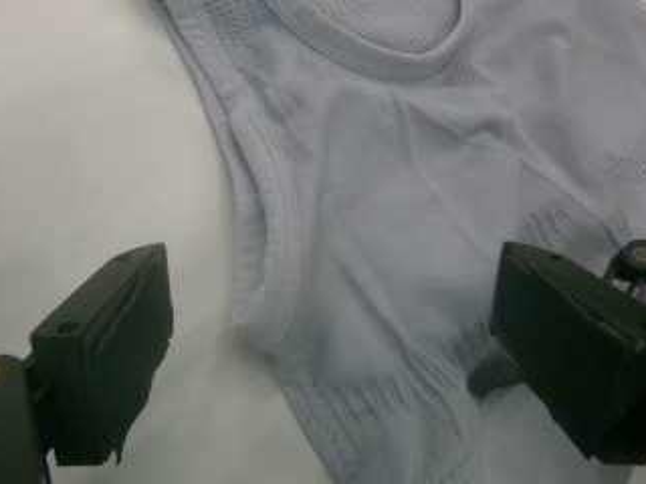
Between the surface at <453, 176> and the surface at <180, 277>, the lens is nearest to the surface at <180, 277>.
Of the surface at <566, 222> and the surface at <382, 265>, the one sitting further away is the surface at <566, 222>.
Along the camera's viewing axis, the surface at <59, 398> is 62 millimeters out.
